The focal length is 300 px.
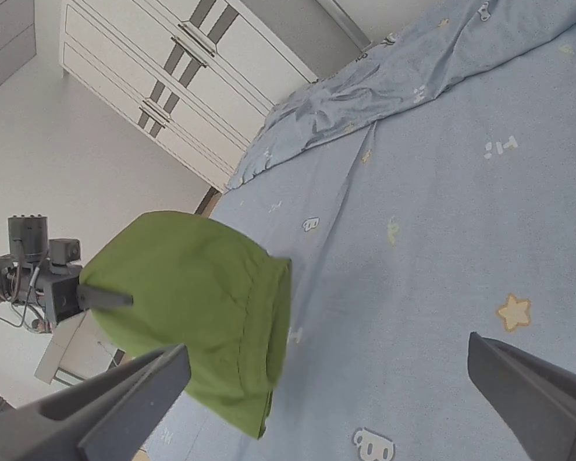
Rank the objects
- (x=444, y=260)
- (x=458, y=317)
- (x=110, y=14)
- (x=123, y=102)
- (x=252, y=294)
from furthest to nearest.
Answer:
(x=123, y=102) → (x=110, y=14) → (x=252, y=294) → (x=444, y=260) → (x=458, y=317)

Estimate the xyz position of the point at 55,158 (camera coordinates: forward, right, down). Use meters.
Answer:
(2.916, -2.651, -0.741)

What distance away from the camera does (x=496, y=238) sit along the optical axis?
11.77 inches

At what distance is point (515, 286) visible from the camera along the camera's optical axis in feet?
0.836

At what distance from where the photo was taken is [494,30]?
420mm

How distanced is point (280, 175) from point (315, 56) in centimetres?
72.5

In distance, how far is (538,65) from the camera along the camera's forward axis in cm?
35.2

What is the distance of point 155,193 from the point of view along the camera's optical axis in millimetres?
3483

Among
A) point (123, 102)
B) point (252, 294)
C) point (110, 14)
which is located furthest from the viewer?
point (123, 102)

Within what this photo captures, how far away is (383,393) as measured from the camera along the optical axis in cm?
30.9

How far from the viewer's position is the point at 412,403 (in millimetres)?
277

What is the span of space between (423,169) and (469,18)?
387 millimetres

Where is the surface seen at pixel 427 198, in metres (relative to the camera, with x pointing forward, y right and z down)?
(0.420, 0.208, -0.045)

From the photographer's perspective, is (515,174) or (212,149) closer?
(515,174)

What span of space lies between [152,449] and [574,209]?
907 mm

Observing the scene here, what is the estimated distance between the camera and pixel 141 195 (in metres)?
3.413

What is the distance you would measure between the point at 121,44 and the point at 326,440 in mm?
2114

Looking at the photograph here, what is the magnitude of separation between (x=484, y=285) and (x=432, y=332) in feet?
0.253

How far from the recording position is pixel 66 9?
54.33 inches

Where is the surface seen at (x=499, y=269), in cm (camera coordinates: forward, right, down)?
(27.9, 22.5, 4.6)

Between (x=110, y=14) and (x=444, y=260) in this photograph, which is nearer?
(x=444, y=260)

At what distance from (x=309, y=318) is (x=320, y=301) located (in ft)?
0.108
